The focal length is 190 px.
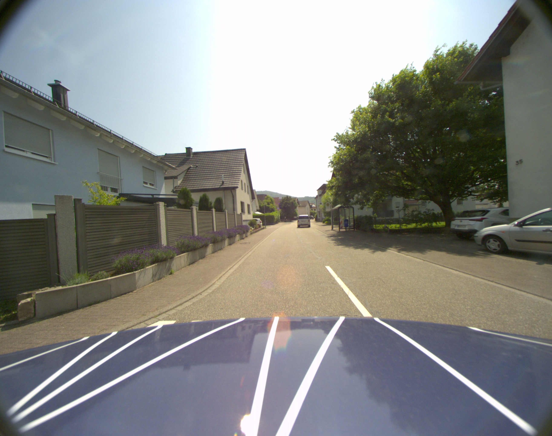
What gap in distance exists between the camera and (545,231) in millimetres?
4966

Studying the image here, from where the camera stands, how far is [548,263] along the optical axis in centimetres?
541

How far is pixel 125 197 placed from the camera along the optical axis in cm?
1038

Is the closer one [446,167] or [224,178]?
[446,167]

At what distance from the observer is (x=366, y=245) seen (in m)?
10.3

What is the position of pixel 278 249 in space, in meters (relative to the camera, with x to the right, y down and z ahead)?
(0.07, 1.54, 10.18)

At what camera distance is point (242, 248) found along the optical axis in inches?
422

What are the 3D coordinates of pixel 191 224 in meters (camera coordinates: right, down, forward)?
(-3.65, 0.18, 8.30)

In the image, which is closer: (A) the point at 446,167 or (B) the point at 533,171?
(B) the point at 533,171

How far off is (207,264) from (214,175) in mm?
14436

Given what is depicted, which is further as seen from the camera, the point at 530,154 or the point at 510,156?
the point at 510,156

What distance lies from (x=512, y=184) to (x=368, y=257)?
5804 mm

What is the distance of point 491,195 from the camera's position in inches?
662

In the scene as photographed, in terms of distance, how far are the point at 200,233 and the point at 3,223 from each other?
584cm

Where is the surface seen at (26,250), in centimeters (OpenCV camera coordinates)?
(-490, 58, 379)

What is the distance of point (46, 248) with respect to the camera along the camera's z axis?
387cm

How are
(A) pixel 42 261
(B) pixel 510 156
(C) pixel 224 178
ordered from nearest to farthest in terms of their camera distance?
(A) pixel 42 261 → (B) pixel 510 156 → (C) pixel 224 178

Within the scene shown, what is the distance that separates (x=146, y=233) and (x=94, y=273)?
156cm

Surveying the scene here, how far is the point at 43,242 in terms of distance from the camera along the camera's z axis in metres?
3.85

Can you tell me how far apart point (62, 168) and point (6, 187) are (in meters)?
1.98

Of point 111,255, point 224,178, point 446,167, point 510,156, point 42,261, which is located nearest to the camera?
point 42,261

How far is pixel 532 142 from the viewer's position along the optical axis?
6.55 m

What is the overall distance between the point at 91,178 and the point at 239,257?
794 centimetres
